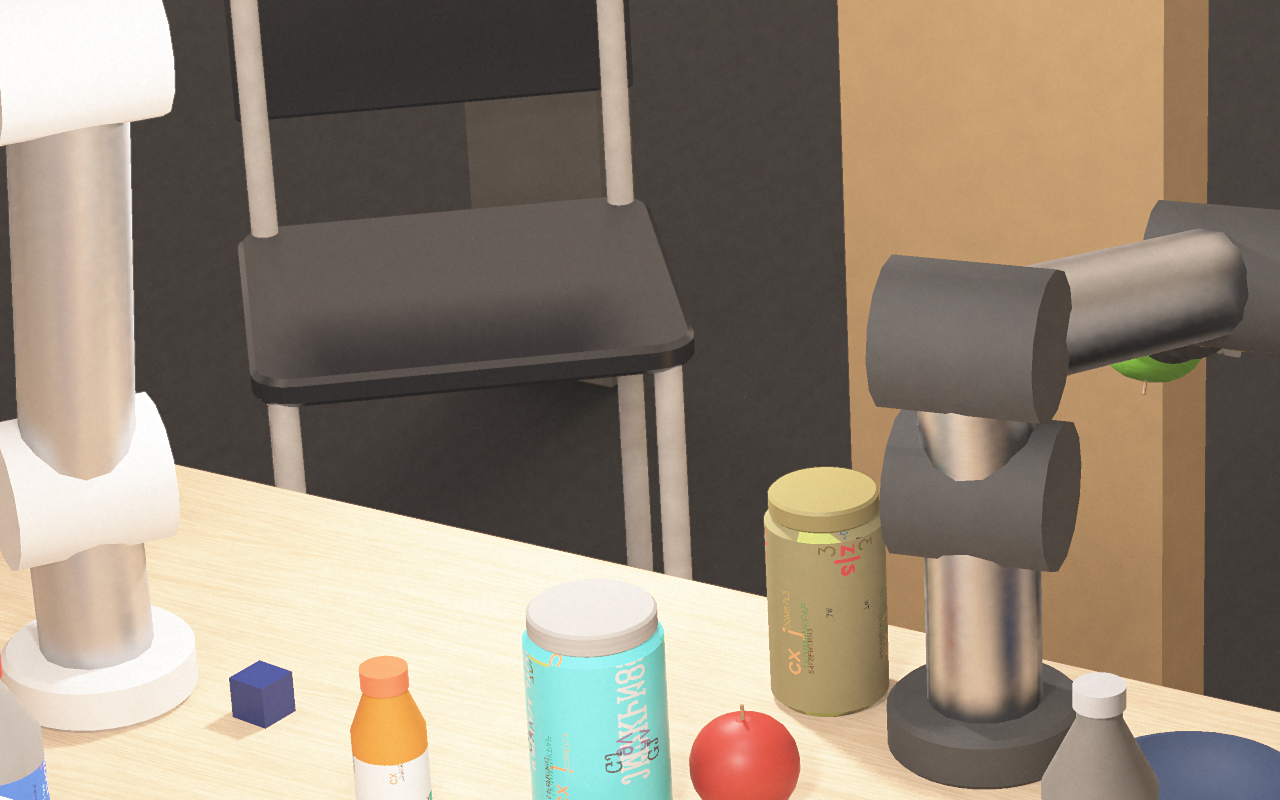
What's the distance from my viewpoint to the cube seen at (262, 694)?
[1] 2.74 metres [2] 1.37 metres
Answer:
1
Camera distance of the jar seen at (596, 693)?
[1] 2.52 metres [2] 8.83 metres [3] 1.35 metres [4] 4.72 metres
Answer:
1
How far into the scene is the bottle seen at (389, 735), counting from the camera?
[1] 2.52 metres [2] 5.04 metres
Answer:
1
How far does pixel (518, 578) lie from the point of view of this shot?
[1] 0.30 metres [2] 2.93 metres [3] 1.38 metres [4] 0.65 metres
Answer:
2
